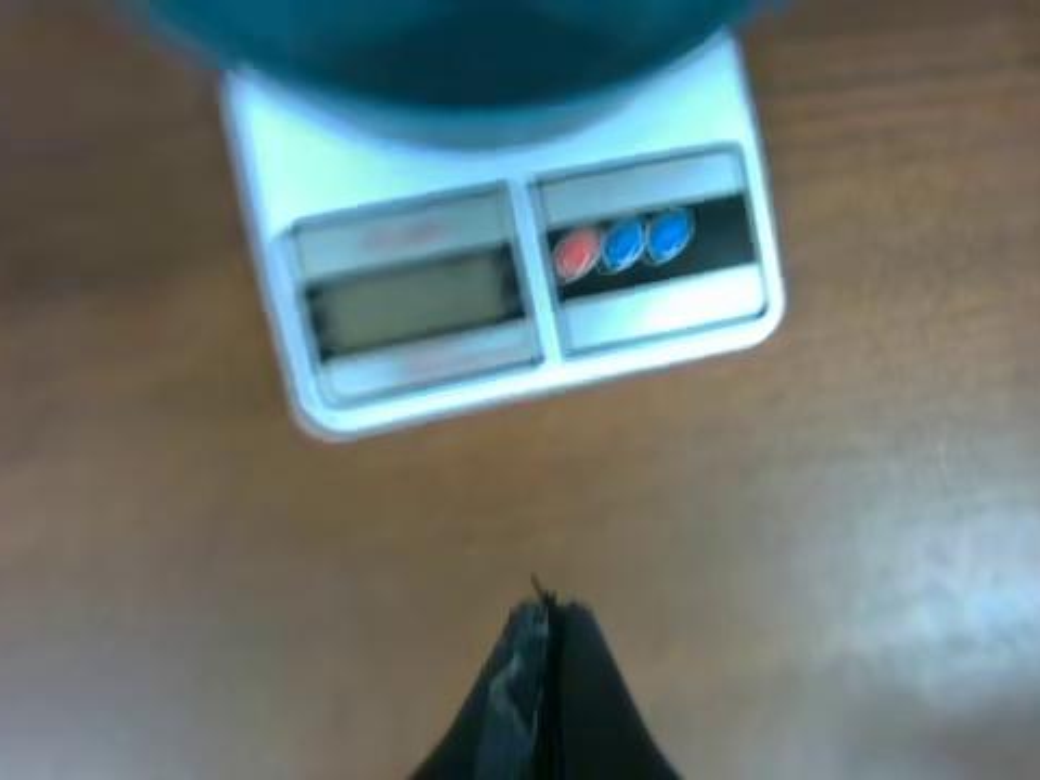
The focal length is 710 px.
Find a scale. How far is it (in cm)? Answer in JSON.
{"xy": [505, 274], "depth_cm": 21.4}
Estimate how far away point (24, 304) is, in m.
0.217
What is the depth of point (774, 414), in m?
0.240
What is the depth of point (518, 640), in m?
0.080
